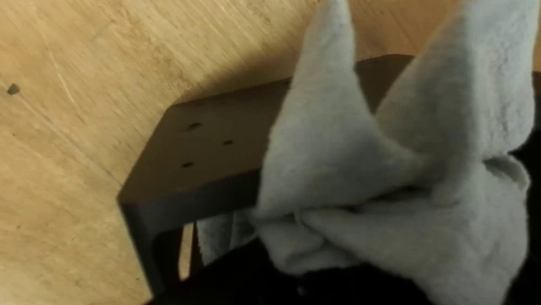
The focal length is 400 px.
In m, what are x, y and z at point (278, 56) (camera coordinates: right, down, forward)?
(0.005, -0.054, 0.227)

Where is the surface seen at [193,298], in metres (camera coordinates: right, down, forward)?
(-0.017, 0.033, 0.092)

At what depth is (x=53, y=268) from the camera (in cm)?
24.5

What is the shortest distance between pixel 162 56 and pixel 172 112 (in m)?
0.034

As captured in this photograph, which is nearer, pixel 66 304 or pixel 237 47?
pixel 237 47

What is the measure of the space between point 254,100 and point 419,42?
115 millimetres

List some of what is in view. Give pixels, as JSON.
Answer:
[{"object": "off-white towel", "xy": [329, 159]}]

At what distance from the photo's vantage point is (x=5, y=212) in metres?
0.232

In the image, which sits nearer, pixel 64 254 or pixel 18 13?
pixel 18 13

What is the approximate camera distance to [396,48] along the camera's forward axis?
0.235 meters

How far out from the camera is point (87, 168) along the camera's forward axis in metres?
0.231

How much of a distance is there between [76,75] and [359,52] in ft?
0.512

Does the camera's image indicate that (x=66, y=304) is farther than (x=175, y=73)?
Yes

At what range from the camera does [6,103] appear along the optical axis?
0.706ft

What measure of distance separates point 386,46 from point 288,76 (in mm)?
61

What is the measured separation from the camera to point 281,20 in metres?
0.222

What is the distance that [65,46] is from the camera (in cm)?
21.1

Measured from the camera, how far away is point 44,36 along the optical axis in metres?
0.208
